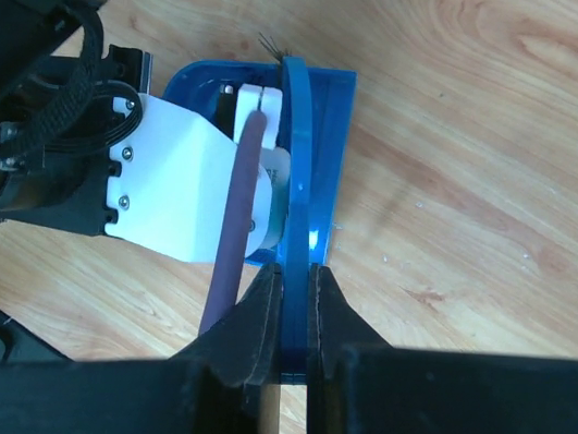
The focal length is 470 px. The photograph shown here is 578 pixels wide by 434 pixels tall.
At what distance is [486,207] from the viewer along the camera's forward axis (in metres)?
0.28

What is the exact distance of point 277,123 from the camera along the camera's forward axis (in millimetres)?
158

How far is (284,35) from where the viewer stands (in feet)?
0.93

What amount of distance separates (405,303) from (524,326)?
0.237ft

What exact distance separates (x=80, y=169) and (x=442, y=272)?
8.36 inches

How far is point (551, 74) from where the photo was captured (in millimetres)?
253

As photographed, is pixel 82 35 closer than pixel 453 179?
No

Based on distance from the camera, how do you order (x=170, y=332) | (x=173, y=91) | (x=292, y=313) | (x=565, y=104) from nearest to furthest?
(x=292, y=313), (x=565, y=104), (x=173, y=91), (x=170, y=332)

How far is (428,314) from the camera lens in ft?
0.97

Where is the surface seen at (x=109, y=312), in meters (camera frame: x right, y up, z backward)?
(-0.137, -0.073, -0.357)

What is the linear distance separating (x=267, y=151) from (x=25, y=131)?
0.264 ft

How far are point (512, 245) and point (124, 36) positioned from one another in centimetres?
27.9

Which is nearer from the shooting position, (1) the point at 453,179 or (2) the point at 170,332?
(1) the point at 453,179

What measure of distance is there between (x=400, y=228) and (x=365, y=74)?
0.10 m

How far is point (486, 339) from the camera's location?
290mm

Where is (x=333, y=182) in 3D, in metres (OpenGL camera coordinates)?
(0.027, 0.020, -0.279)

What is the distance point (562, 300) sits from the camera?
274 millimetres

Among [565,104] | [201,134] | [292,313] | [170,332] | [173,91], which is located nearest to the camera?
[292,313]

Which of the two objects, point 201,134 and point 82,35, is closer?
point 201,134

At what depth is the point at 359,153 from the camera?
28.7cm

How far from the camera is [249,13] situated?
287 mm

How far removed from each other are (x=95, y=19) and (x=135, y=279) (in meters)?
0.26

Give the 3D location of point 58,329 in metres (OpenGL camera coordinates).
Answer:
(-0.185, -0.090, -0.373)
